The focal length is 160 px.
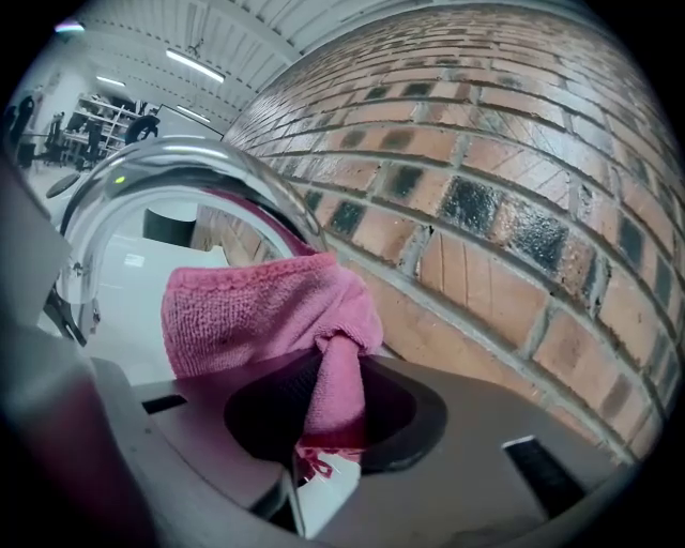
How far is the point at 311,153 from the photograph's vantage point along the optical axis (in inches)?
10.23

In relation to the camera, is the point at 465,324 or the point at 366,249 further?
the point at 366,249

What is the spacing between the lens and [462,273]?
113 millimetres

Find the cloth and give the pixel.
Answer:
(262,311)

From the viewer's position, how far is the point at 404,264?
0.144 metres

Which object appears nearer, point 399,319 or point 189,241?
point 399,319

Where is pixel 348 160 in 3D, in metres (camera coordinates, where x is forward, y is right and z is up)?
(0.204, 0.015, 0.160)

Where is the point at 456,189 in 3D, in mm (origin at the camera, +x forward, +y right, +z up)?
(121, 110, 76)

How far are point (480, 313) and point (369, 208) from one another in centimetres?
14.8

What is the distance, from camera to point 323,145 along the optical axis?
245mm

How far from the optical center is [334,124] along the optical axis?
240 mm

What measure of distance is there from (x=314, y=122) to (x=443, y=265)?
0.394 meters

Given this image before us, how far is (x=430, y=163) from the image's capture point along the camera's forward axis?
0.451 feet

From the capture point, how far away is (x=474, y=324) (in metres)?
0.102

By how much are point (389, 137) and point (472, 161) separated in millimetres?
110

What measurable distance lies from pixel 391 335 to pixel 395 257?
7.4cm

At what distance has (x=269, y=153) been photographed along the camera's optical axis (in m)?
0.394
